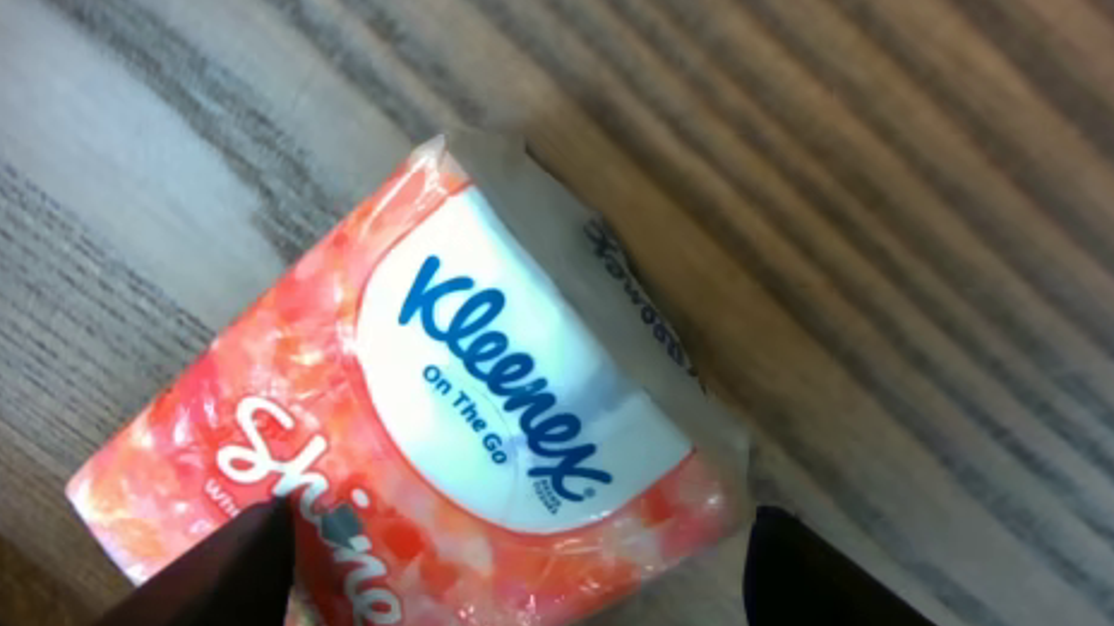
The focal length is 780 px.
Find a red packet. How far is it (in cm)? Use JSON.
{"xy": [447, 392], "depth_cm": 8.5}
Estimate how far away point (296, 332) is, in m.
0.09
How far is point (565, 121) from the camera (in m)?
0.10
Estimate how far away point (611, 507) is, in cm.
8.4
